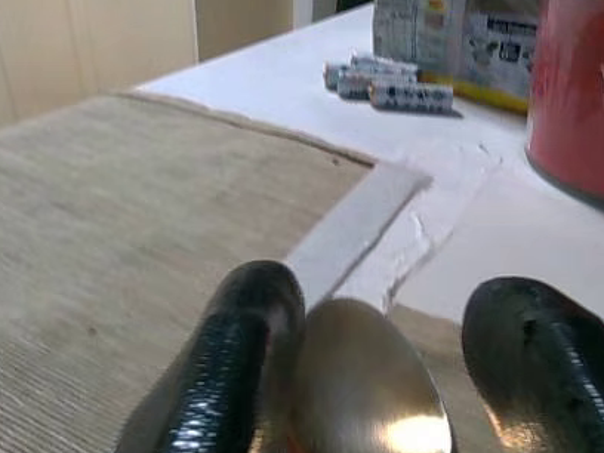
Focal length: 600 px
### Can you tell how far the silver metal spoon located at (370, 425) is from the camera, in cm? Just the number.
13.6

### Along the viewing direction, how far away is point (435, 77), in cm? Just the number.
36.9

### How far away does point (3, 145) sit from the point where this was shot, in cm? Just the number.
27.2

